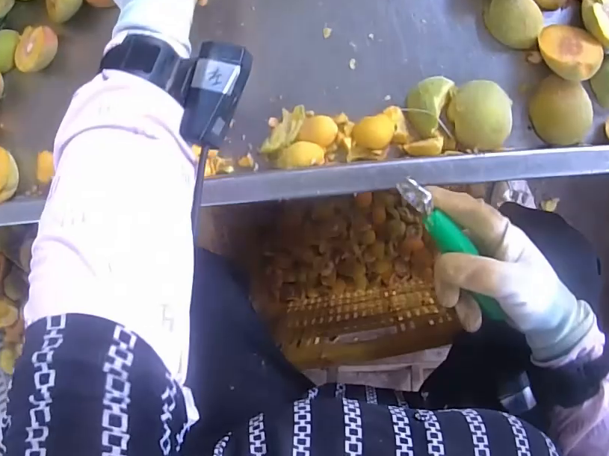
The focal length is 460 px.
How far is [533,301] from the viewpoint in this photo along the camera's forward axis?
0.959 feet

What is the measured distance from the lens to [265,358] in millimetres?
465

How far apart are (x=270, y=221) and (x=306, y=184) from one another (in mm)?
438

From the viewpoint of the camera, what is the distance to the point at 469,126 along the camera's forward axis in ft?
1.18

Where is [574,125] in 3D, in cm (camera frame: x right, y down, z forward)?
(24.6, -8.7, 35.1)

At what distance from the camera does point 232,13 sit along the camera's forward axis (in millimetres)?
397

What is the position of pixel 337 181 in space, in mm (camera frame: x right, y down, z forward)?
(26, -36, 353)

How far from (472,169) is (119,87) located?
261mm

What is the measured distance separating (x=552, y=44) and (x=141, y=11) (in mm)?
343

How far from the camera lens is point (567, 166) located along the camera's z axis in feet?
1.07

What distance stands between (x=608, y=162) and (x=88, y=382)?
15.78 inches

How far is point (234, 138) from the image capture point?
1.336ft

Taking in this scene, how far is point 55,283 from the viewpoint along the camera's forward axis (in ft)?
0.67

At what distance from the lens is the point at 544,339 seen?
1.035 ft

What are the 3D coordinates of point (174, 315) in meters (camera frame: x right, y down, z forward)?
(-0.070, 0.048, 0.239)

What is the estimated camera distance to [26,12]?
42.8 cm

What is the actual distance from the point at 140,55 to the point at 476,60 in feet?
0.95
